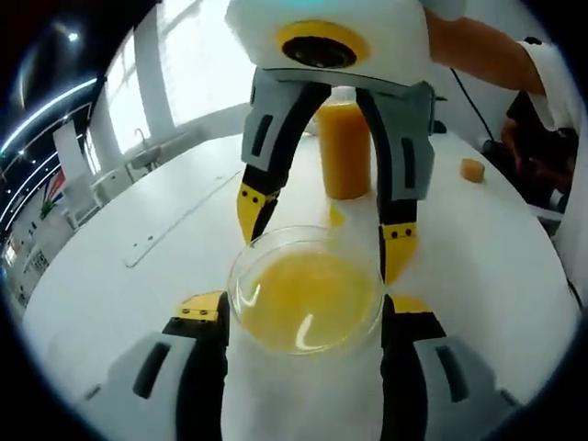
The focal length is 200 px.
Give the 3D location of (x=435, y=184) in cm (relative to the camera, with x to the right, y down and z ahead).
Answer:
(20.9, -4.2, 24.5)

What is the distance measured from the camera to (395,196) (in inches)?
3.76

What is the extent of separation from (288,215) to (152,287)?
18.9cm

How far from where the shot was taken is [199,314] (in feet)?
0.246

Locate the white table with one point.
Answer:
[138, 303]

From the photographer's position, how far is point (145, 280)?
0.167 m

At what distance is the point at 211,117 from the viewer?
132.2cm

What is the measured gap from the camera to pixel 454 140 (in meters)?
0.434

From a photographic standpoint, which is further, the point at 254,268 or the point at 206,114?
the point at 206,114

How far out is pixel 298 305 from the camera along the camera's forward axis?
13.2 cm

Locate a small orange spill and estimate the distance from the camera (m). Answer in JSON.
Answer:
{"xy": [336, 217], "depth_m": 0.219}

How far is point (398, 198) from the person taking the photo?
0.313 feet

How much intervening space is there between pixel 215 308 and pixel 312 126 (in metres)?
0.576

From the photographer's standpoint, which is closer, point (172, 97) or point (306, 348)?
point (306, 348)

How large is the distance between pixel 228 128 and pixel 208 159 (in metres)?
0.931

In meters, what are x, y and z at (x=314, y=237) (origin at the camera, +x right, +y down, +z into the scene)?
(0.014, 0.026, 0.190)

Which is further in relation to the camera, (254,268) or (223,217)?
(223,217)

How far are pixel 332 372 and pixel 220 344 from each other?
7.1cm

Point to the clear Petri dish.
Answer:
[306, 290]

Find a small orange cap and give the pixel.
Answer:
(472, 170)

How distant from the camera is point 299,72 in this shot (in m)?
0.065
